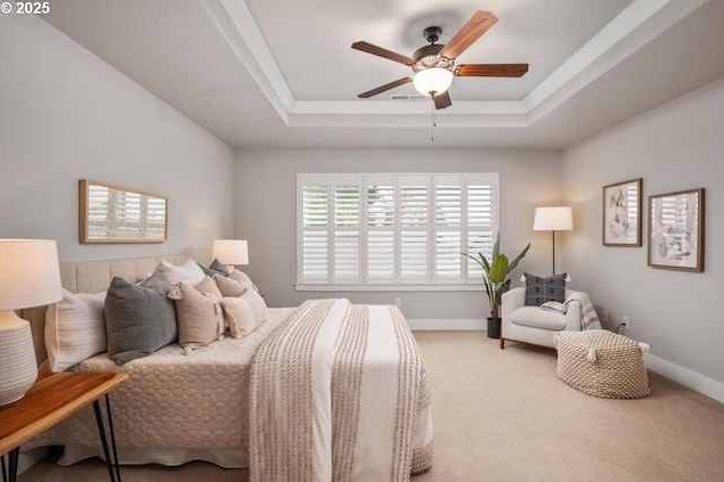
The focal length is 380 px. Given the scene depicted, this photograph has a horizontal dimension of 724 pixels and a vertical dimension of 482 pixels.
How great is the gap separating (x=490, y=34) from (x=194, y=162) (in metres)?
3.00

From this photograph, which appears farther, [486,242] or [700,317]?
[486,242]

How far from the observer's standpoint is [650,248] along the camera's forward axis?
356 cm

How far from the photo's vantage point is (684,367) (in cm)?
321

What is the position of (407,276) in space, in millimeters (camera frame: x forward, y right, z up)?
(5089, 609, -473)

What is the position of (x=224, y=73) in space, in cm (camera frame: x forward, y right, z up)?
(281, -102, 123)

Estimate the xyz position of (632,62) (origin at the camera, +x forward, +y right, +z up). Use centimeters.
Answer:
(263, 186, 123)

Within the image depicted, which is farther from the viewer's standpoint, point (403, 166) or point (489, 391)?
point (403, 166)

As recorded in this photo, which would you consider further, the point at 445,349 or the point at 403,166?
the point at 403,166

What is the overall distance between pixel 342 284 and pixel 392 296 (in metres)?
0.69

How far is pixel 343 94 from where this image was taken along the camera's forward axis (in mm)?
3926

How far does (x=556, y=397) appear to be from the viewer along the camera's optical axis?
2.95 m

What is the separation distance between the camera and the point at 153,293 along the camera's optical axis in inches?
85.9

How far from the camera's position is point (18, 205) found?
1994mm

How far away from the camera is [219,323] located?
2.38 metres

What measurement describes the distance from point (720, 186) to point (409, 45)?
2.61 metres

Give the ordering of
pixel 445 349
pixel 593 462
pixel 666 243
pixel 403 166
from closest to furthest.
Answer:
pixel 593 462, pixel 666 243, pixel 445 349, pixel 403 166

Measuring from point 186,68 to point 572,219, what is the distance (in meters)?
4.56

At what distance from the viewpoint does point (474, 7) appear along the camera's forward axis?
8.11 ft

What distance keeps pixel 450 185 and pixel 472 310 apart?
5.59 feet

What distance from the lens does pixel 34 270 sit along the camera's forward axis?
1.46 meters

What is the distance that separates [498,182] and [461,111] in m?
1.36

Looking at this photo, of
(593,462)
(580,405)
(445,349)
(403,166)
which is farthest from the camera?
(403,166)
